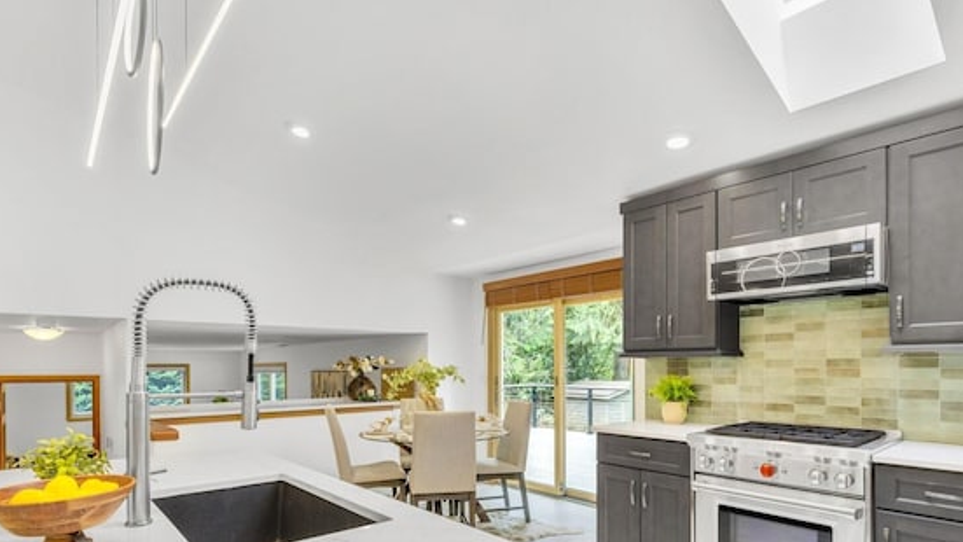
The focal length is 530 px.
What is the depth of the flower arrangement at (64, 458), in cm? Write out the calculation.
Edge pixels: (19, 463), (106, 454)
Physical size ≈ 20.9 cm
Size in pixels = √((106 - 19)² + (463 - 454)²) = 87 px
Distance from the camera = focal length × physical size / size in pixels = 530 × 20.9 / 87 = 127.3 cm
